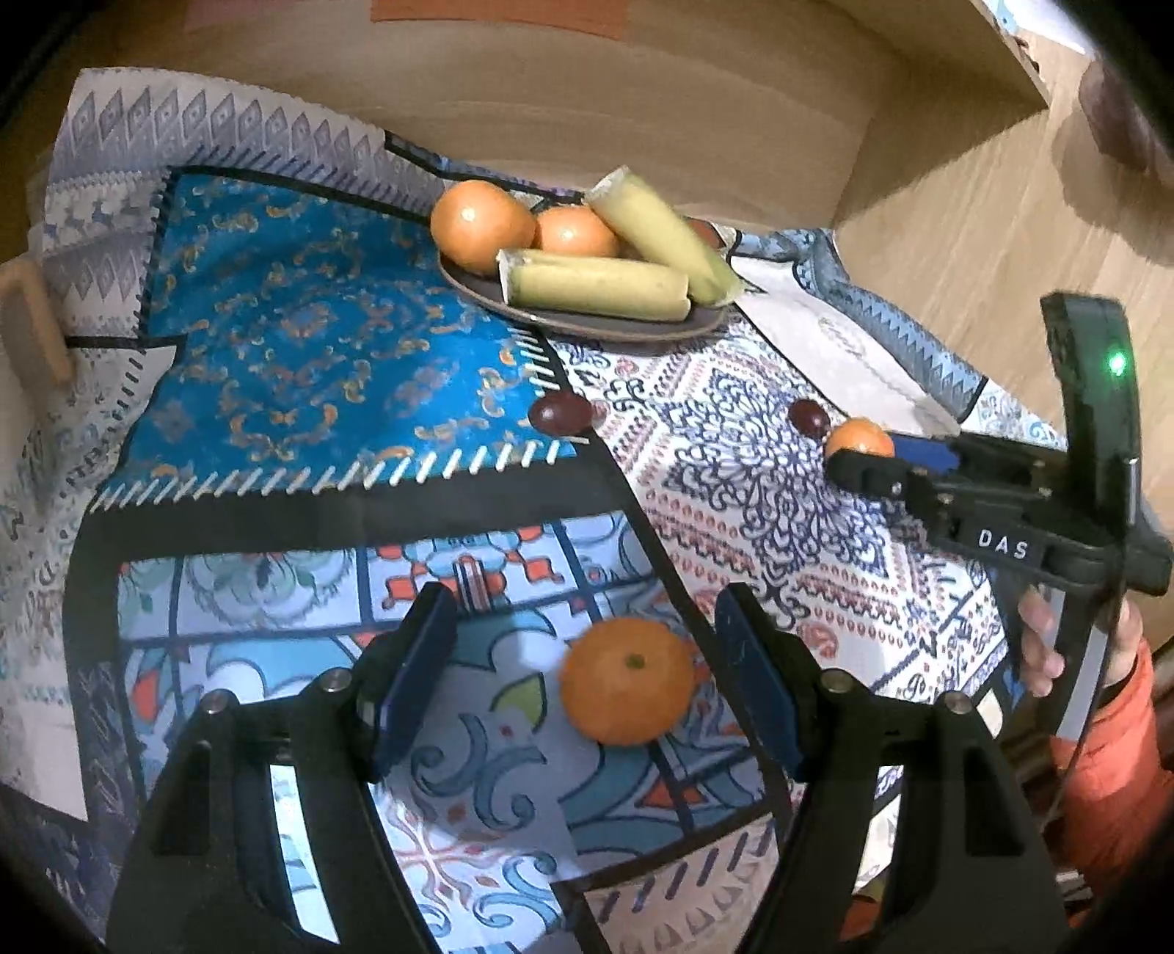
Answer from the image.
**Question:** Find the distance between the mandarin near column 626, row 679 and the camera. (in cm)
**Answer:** 9.3 centimetres

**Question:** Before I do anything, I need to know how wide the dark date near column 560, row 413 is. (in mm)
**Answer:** 26 millimetres

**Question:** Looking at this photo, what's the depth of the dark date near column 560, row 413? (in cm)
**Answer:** 18.1 centimetres

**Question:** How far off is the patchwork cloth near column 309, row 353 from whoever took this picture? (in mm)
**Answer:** 195 millimetres

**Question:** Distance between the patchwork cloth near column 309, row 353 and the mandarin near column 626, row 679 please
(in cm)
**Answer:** 21.2 centimetres

